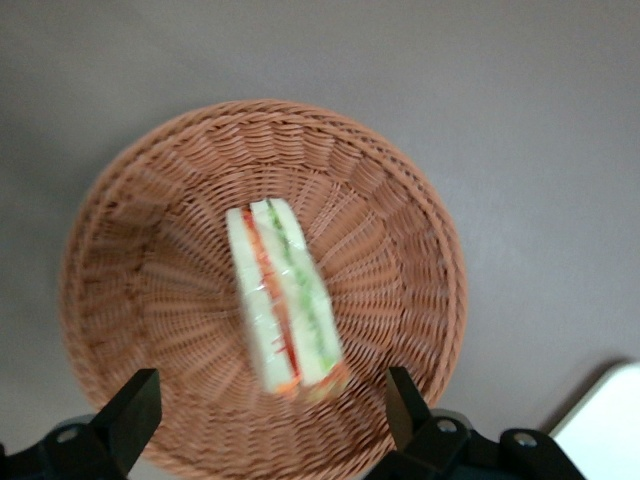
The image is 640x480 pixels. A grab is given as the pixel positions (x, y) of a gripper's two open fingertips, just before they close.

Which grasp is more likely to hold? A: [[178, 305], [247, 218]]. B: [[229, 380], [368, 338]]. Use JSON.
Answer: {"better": "B", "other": "misses"}

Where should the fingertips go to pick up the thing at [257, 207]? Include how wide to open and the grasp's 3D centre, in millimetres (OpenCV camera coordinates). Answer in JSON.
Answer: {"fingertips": [[257, 388], [334, 293]], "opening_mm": 75, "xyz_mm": [-16, 58, 235]}

